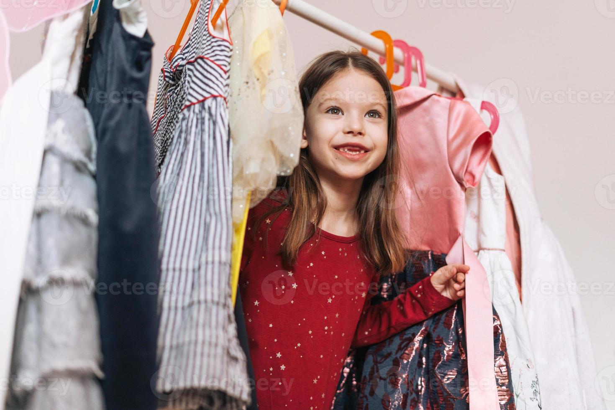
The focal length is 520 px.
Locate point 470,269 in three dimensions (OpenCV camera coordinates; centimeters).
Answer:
(28, 11, 91)

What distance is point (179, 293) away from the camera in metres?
0.55

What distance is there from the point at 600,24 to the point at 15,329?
5.39ft

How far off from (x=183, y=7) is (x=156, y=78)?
265mm

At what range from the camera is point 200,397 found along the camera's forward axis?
0.57 meters

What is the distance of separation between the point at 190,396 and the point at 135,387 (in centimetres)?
8

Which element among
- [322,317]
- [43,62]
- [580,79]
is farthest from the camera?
[580,79]

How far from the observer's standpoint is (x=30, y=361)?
0.46 meters

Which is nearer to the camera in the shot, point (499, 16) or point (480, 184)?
point (480, 184)

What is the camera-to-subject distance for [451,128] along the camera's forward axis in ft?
3.26

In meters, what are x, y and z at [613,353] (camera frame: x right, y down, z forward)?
(0.84, 0.41, 1.43)

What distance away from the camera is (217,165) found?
59 centimetres

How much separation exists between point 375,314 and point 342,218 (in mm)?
196

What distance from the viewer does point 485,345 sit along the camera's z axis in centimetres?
86

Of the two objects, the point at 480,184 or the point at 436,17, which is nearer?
the point at 480,184

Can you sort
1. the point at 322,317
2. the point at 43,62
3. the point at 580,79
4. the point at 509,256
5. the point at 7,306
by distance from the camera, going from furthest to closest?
the point at 580,79, the point at 509,256, the point at 322,317, the point at 43,62, the point at 7,306

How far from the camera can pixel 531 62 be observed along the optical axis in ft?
5.16

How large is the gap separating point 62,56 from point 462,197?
71cm

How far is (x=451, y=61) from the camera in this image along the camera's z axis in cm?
166

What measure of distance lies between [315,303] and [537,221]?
1.69 feet

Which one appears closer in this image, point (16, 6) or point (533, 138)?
point (16, 6)

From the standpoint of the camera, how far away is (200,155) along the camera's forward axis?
1.98 feet

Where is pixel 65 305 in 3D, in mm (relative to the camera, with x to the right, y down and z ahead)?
(-219, 91, 472)
